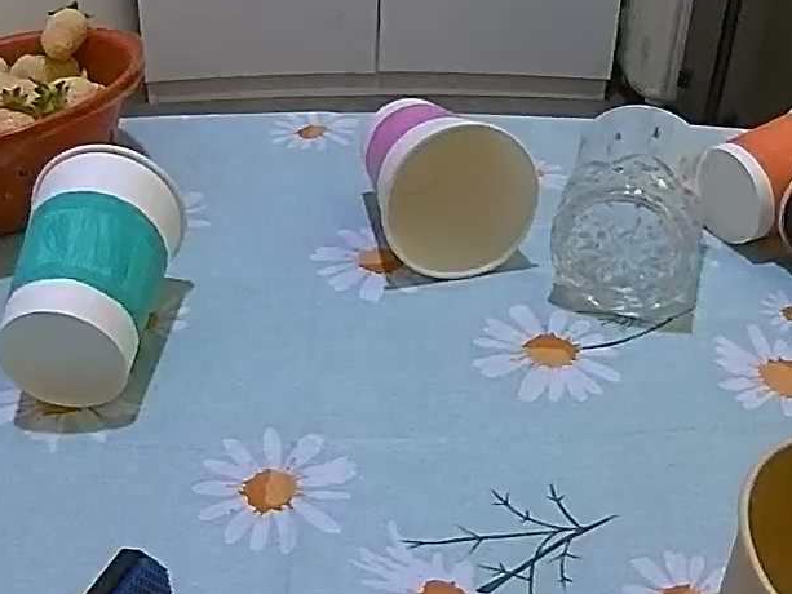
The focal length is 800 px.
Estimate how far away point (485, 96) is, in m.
1.675
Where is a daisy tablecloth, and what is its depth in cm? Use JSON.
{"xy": [362, 455], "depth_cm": 28.5}
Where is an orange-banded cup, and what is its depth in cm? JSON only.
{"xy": [775, 171], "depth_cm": 39.2}
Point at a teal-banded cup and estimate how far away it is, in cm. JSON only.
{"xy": [91, 274], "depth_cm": 26.8}
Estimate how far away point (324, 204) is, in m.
0.424
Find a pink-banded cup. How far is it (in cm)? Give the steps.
Location: (452, 203)
Endpoints: (414, 271), (471, 118)
Size in pixels = √((471 - 414)² + (271 - 118)²) = 163 px
Actual size ≈ 7.5 cm
Depth = focal length · actual size / size in pixels = 800 · 7.5 / 163 = 36.8 cm
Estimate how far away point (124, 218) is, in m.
0.292
